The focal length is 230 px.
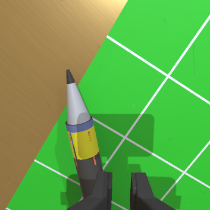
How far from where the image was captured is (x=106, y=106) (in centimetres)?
15.7

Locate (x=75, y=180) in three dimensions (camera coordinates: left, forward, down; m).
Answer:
(0.022, 0.177, 0.057)

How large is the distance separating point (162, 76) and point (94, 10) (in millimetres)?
59

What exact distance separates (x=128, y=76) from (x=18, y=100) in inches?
3.04

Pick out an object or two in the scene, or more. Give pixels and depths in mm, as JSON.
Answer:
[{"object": "marker", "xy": [82, 138], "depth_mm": 146}]

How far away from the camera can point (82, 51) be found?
14.8 cm

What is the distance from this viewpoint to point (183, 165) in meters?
0.17

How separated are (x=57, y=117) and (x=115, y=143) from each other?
45 mm

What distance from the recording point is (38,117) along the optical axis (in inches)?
6.48

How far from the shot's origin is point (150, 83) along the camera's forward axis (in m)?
0.15

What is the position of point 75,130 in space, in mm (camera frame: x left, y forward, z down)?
(18, 145, 16)

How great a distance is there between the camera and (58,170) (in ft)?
0.58

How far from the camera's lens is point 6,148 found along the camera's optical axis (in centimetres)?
17.4

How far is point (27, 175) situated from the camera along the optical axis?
179 millimetres
